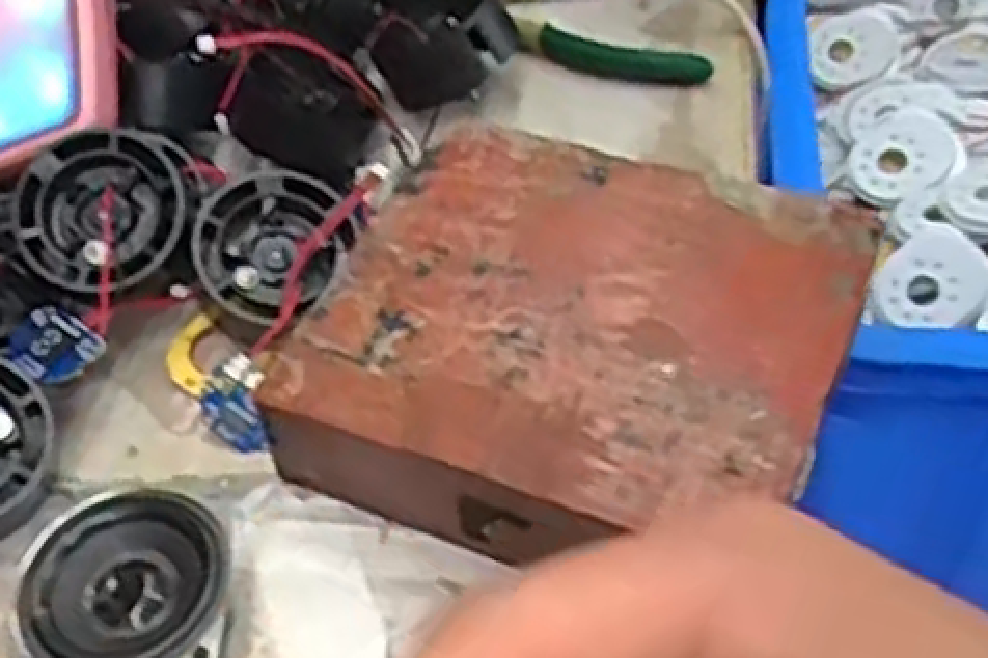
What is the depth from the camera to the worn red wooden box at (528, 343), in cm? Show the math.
Edges: (280, 342), (808, 461)
Actual size parallel to the image plane ≈ 16.2 cm
Size in the image = √((808 - 280)² + (461 - 342)²) = 541 px
Focal length ≈ 1270 px
Depth = focal length · actual size / size in the image = 1270 · 16.2 / 541 = 38.0 cm
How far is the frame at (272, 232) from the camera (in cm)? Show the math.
Edges: (190, 238), (356, 238)
Actual size parallel to the image plane ≈ 5.3 cm
Size in the image = 356 - 190 = 166 px
Depth = focal length · actual size / size in the image = 1270 · 5.3 / 166 = 40.5 cm
